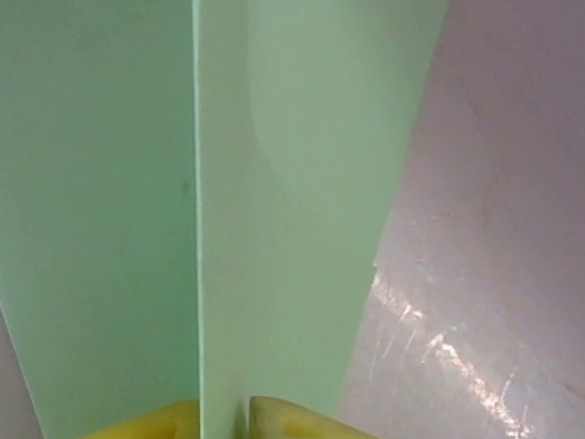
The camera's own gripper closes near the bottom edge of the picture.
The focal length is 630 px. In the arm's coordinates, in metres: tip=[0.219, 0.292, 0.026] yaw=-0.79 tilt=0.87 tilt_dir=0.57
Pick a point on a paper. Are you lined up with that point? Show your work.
Paper: at (58, 56)
Where the gripper would land, going straight down: (231, 431)
Error right in the image ≈ -0.032 m
Error up in the image ≈ 0.068 m
Image right, in the arm's axes = (cos(yaw), sin(yaw)) = (cos(-0.79), sin(-0.79)) = (0.704, -0.710)
Image up, in the arm's axes = (-sin(yaw), cos(yaw)) = (0.710, 0.704)
Move = error right · image right + error up · image up = -0.032 · (0.704, -0.710) + 0.068 · (0.710, 0.704) = (0.026, 0.071) m
New position = tip + move = (0.219, 0.292) + (0.026, 0.071) = (0.245, 0.363) m
Length of the move = √(0.026² + 0.071²) = 0.076 m
Lined up (within 0.02 m)? 0.076 ≥ 0.02, so no
